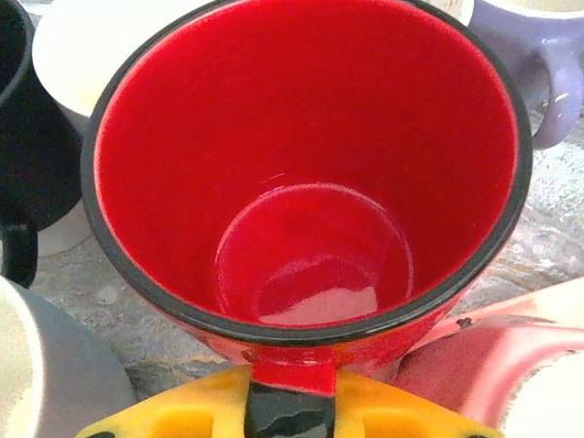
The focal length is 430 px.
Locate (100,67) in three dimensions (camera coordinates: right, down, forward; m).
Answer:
(-0.077, -0.061, 0.173)

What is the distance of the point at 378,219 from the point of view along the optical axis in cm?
14.7

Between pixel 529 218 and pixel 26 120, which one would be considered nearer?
pixel 26 120

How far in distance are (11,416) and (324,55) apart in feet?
0.663

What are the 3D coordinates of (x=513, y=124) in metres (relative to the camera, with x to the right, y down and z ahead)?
(0.042, -0.018, 0.082)

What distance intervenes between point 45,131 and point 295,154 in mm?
97

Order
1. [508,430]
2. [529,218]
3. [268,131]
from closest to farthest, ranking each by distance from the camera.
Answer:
1. [508,430]
2. [268,131]
3. [529,218]

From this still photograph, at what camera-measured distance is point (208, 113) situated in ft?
0.399

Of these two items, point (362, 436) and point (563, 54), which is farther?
point (563, 54)

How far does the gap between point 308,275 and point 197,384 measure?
7.0 cm

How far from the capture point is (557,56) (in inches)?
7.22

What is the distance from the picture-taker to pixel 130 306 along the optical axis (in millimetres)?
212

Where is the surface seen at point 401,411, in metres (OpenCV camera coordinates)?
(0.018, 0.031, 0.069)

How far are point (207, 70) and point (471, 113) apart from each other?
66 mm

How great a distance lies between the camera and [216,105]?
0.122m

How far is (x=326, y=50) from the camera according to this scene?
0.385ft

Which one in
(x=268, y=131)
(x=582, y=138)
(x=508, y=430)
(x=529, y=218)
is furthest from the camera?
(x=582, y=138)

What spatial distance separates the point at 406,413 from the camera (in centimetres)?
6.9

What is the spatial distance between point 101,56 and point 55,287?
0.119m

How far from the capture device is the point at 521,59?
0.195 metres

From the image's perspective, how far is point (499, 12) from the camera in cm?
18.2

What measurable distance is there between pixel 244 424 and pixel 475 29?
193 mm

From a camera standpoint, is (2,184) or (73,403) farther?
(2,184)
